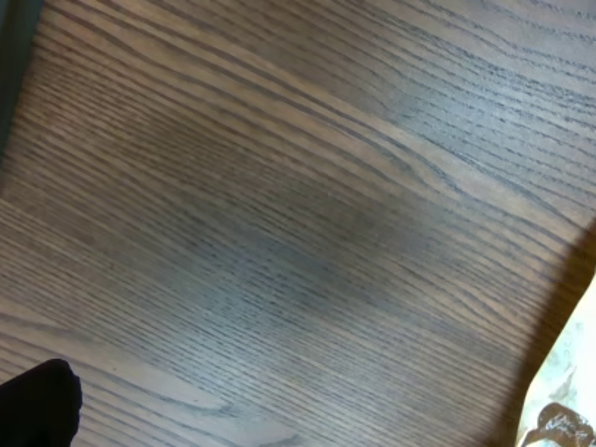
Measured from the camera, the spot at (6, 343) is 252mm away.
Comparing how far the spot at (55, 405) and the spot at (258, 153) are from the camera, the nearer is the spot at (55, 405).
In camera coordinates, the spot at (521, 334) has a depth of 219mm.
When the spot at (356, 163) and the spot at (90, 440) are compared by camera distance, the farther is the spot at (90, 440).
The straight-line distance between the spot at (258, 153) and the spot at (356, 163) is 43mm.
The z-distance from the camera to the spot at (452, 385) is 230mm.
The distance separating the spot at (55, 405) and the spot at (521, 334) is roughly 198mm.
